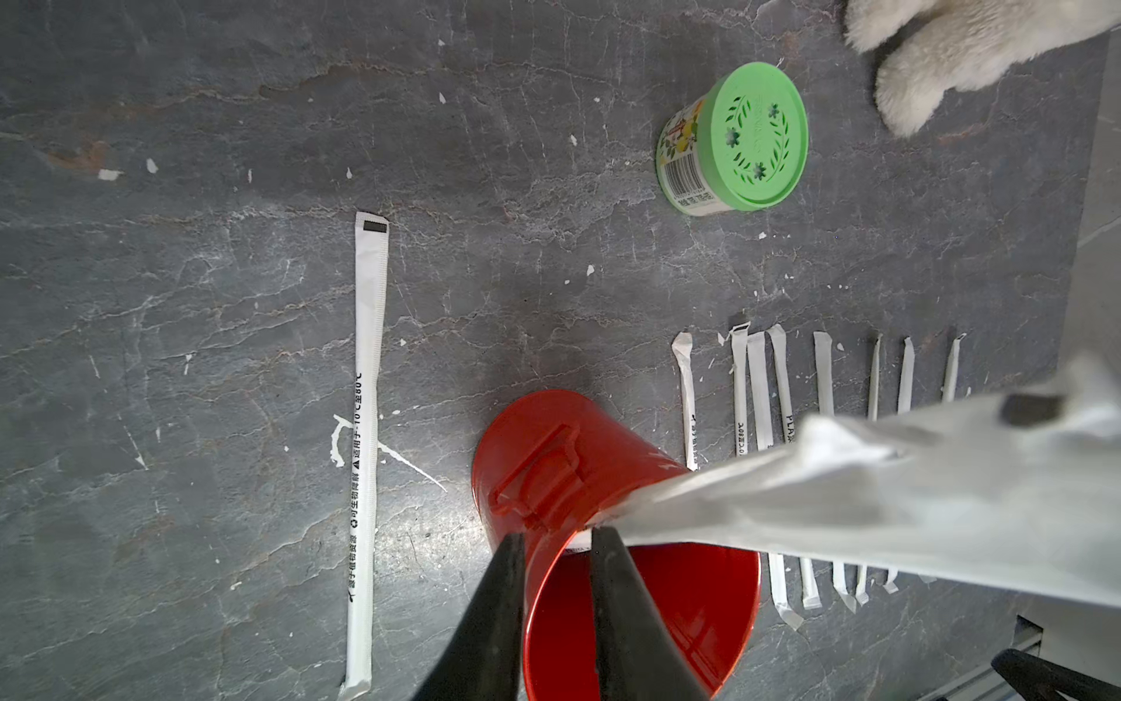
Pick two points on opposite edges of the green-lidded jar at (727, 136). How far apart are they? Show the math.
Physical span ~ 6.7 cm
Opposite edges: (698, 99), (777, 202)
Span in pixels = sqrt((777 - 698)**2 + (202 - 99)**2) = 130 px
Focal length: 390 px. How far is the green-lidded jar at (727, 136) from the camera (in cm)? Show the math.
Distance = focal length * physical span / span in pixels = 390 * 6.7 / 130 = 20.1 cm
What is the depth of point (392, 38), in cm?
18.7
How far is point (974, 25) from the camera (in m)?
0.245
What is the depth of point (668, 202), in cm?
25.0
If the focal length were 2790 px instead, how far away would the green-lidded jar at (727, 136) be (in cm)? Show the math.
Distance = focal length * physical span / span in pixels = 2790 * 6.7 / 130 = 143.8 cm
